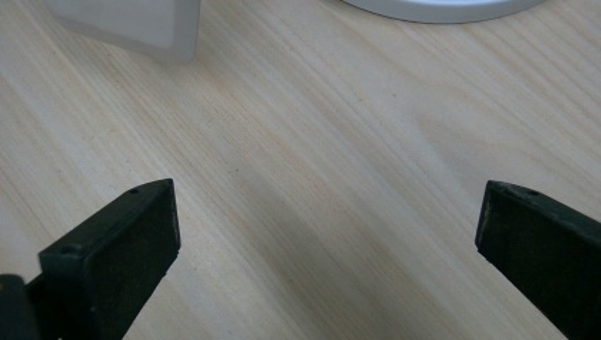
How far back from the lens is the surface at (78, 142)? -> About 0.146 m from the camera.
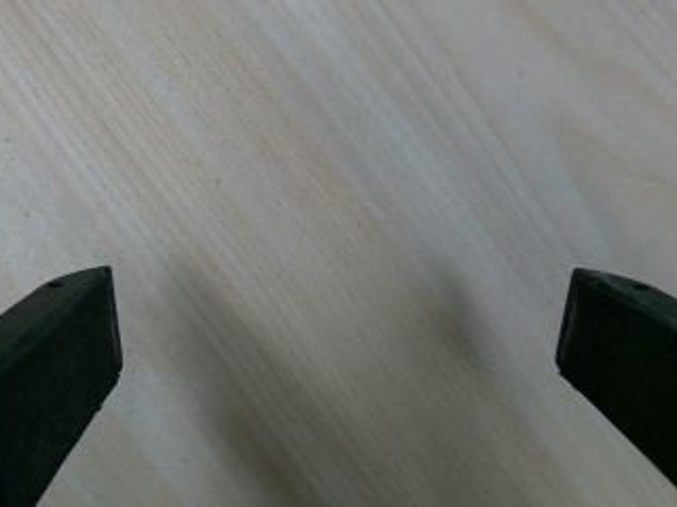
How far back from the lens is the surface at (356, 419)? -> About 0.115 m from the camera.
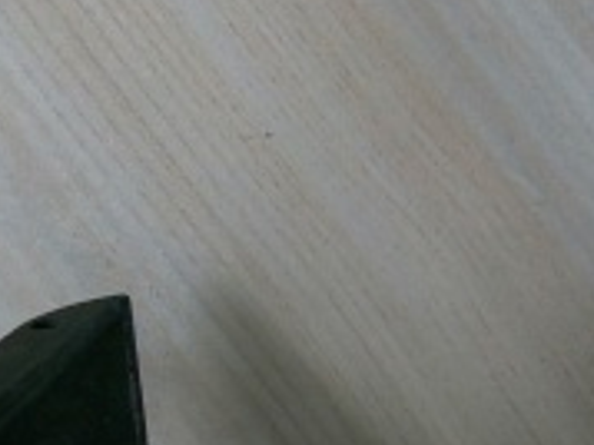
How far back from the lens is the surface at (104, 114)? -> About 0.117 m from the camera.
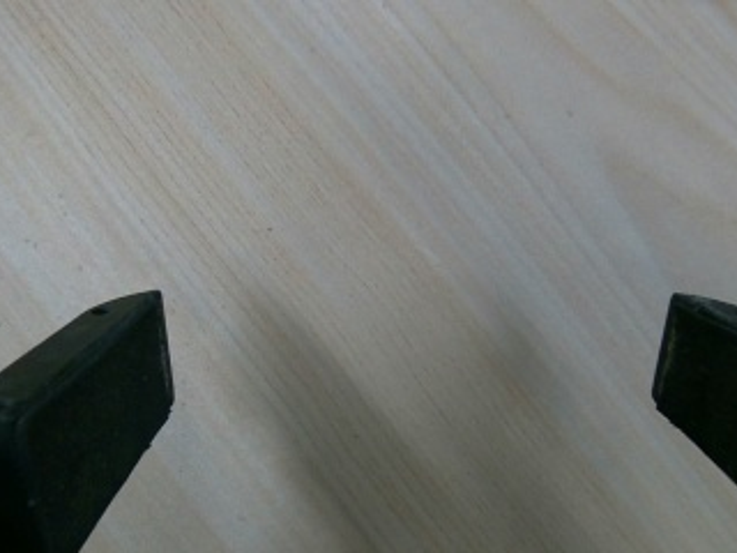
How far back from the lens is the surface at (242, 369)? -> About 0.121 m from the camera.
